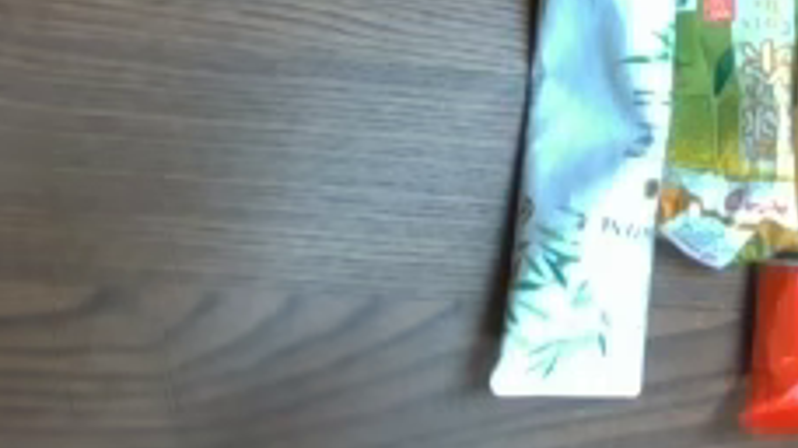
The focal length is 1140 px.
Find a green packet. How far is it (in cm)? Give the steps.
Pixel: (729, 215)
Edge pixels: (674, 81), (792, 89)
Size in pixels = √((792 − 674)² + (89 − 81)²) = 118 px
Real size ≈ 4.4 cm
Depth = focal length × real size / size in pixels = 1140 × 4.4 / 118 = 42.5 cm
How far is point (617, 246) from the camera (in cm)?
41.4
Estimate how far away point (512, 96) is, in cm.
45.6
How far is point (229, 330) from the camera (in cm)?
42.7
